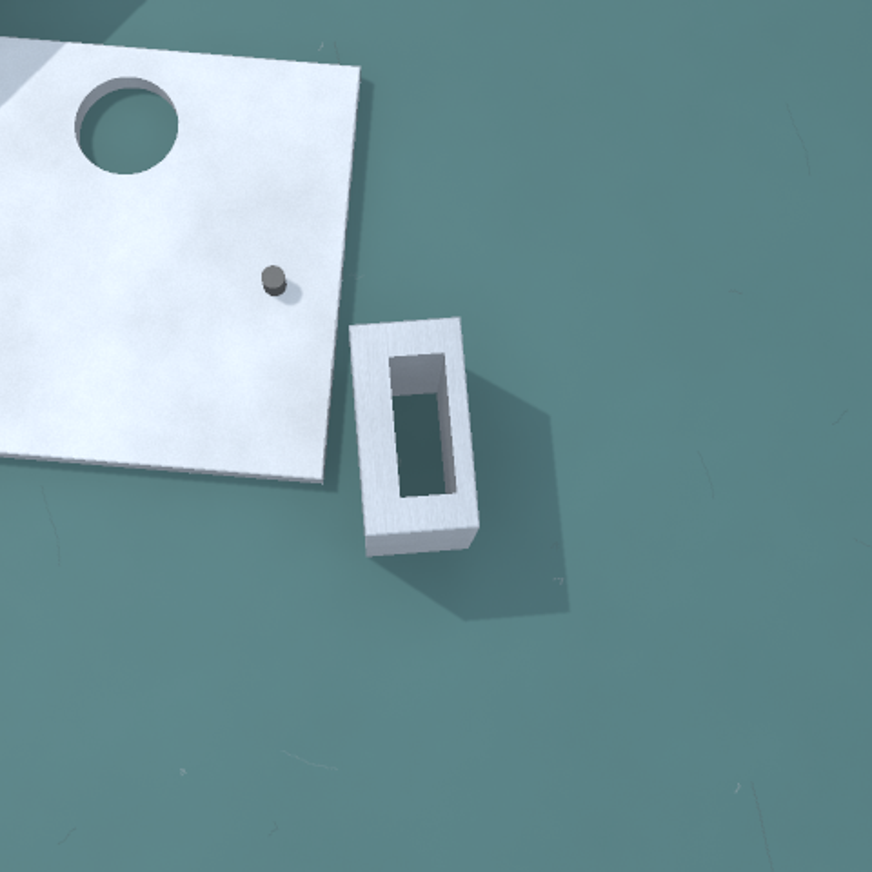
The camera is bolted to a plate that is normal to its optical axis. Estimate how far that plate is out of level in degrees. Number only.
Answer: 11
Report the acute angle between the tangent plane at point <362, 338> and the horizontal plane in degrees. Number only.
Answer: 0
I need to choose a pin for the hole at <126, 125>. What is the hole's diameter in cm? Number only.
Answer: 4
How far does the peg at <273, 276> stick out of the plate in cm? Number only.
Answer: 1
